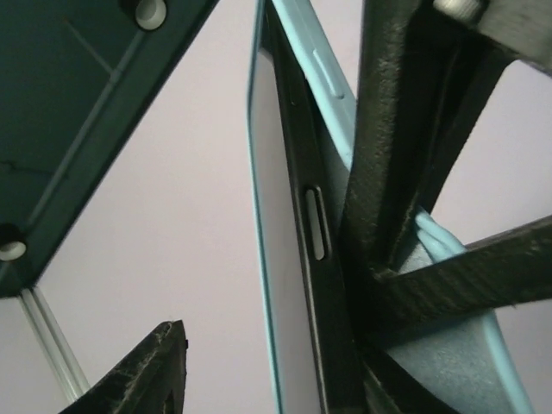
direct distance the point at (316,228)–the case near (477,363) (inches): 1.5
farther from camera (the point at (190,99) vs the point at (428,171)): point at (190,99)
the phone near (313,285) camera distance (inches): 3.2
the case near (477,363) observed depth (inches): 2.7
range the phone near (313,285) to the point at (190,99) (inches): 20.1
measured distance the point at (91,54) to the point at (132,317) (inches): 37.7
